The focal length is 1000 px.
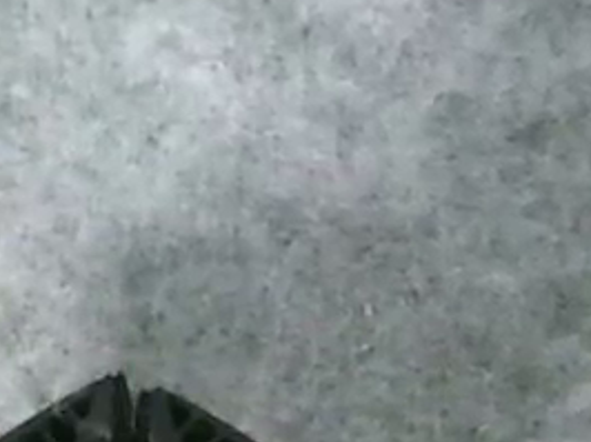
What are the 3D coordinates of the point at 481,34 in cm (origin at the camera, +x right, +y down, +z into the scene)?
(2.3, -2.3, 12.8)

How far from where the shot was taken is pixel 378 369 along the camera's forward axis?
12.8 cm

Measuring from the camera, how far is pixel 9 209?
12.4cm

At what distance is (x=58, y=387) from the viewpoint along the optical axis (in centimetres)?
12.6

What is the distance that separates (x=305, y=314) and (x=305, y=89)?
2.8 centimetres

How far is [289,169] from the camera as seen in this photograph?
0.13 metres

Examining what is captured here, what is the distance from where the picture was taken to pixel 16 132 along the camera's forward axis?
0.12 m

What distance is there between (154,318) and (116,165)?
0.02 m

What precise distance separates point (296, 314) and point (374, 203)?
0.02 m

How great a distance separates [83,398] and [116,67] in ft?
0.14

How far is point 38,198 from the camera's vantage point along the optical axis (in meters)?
0.12

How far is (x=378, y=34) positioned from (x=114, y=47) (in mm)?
33

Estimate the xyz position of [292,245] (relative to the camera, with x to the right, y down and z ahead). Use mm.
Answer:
(0, 3, 127)

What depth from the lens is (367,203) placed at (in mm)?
128

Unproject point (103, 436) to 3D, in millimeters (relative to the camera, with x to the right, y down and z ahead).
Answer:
(-22, 24, 110)

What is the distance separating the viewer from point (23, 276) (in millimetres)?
125

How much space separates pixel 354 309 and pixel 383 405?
13 millimetres

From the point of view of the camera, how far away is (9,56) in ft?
0.41
